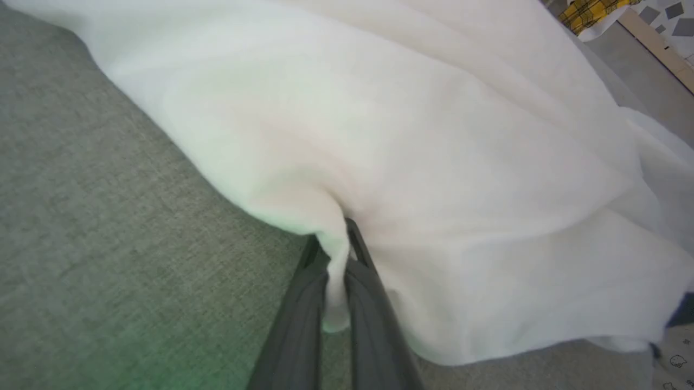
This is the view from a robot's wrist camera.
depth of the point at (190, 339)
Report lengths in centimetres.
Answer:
8.4 centimetres
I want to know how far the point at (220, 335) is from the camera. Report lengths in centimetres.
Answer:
8.7 centimetres
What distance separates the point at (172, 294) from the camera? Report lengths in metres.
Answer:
0.088 metres
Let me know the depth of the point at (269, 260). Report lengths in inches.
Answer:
4.0 inches
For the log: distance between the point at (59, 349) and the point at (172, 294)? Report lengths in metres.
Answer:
0.033 metres
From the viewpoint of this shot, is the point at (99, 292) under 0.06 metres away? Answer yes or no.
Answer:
No
